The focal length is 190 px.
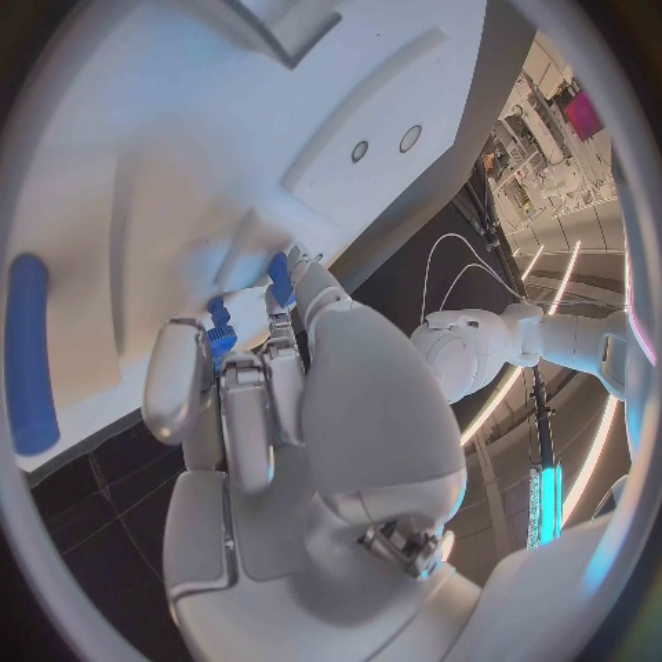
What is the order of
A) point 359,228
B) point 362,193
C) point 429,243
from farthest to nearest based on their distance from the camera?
point 429,243
point 359,228
point 362,193

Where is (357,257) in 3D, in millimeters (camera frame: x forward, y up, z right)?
(317, 104, 59)

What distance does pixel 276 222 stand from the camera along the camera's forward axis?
102mm

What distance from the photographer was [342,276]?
35.5 cm

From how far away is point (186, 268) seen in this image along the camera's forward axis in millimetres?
80

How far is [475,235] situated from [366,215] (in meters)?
0.623

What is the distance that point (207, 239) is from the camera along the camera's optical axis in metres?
0.078

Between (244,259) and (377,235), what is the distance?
0.796 ft

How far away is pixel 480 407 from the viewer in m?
0.959

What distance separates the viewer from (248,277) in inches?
4.84

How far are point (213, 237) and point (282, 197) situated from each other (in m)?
0.041

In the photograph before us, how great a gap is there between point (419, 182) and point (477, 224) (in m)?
0.528

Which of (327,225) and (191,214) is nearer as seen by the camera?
(191,214)

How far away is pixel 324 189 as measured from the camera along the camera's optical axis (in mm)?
100

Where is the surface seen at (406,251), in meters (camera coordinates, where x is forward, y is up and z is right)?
(0.601, 0.224, 0.288)

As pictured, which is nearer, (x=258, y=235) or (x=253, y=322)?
(x=258, y=235)

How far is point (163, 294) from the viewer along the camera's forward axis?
0.256ft

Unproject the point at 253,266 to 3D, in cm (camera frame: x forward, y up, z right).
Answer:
(11.7, 3.4, -4.8)

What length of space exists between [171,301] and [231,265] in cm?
4.1

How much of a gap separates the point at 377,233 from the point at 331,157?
0.217 meters

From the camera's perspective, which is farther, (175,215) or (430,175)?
(430,175)

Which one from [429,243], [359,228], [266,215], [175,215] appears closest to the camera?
[175,215]

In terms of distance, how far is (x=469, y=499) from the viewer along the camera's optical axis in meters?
1.739
